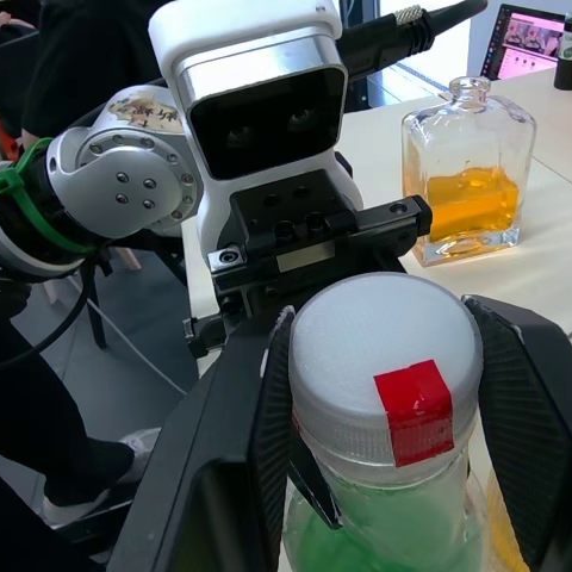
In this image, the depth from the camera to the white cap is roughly 0.083 m.
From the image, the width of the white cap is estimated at 0.033 m.
